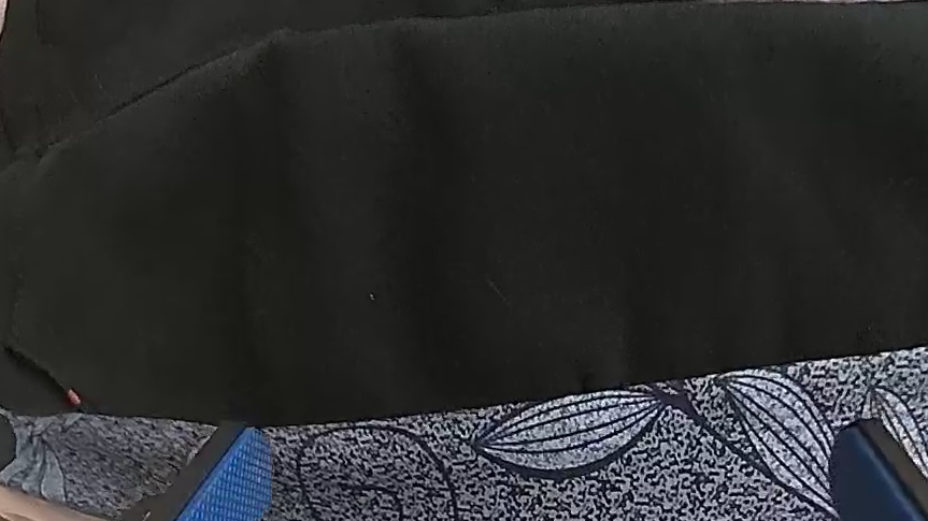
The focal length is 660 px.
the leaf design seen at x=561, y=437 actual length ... 45 mm
